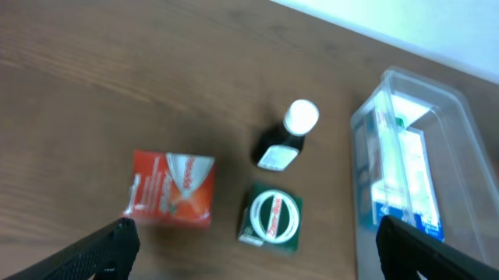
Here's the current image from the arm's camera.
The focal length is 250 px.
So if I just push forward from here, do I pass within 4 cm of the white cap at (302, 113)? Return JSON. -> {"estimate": false}
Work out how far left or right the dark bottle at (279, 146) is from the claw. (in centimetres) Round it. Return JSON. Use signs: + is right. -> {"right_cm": 3}
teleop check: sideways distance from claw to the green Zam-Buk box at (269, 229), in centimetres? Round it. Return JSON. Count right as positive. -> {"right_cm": 2}
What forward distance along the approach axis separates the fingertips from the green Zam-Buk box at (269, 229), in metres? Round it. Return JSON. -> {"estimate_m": 0.13}
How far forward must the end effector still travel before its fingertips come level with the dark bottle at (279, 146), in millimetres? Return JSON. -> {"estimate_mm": 177}
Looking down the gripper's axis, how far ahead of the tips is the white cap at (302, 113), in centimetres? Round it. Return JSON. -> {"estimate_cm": 16}
